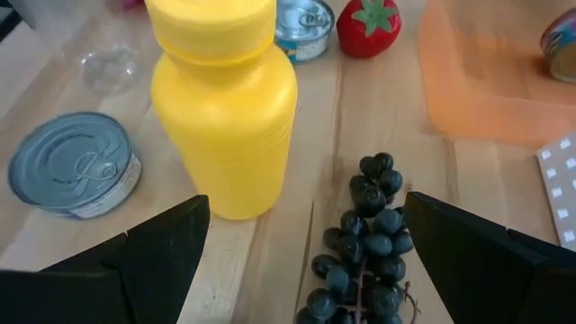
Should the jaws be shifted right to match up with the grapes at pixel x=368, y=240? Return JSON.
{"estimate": true}
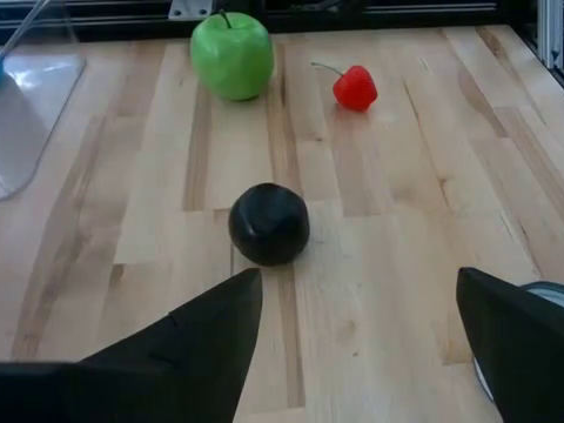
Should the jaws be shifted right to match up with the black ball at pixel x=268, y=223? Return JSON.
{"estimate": false}
